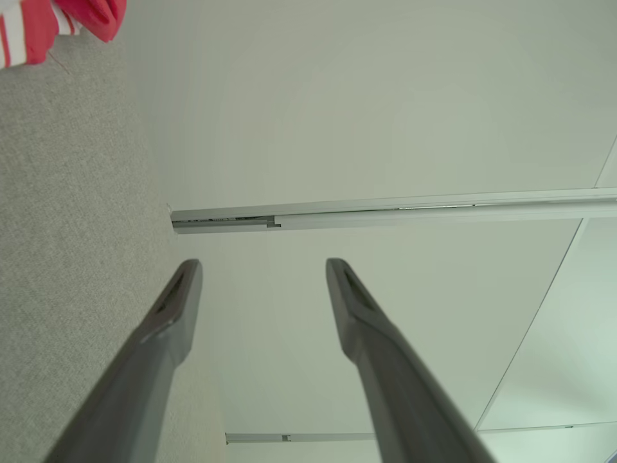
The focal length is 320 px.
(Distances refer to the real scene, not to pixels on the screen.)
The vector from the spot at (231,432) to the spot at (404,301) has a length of ninety-two centimetres.
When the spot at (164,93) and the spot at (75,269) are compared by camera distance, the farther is the spot at (164,93).
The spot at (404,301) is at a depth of ninety-six centimetres.
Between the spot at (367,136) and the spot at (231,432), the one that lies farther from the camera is the spot at (231,432).
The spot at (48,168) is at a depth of seventeen centimetres.
